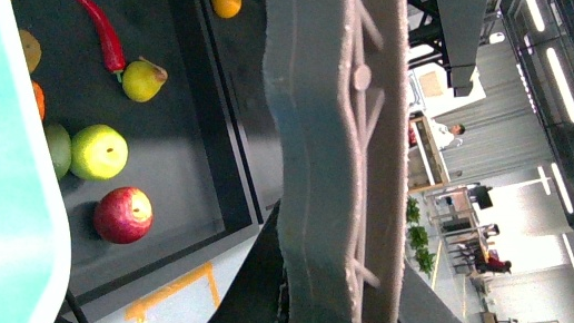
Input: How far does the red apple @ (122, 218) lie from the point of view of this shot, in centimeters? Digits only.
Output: 61.6
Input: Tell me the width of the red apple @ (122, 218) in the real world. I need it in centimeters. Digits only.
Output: 8.1
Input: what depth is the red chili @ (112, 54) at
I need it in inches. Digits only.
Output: 29.2
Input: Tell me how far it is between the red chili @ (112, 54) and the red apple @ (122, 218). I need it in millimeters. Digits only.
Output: 285
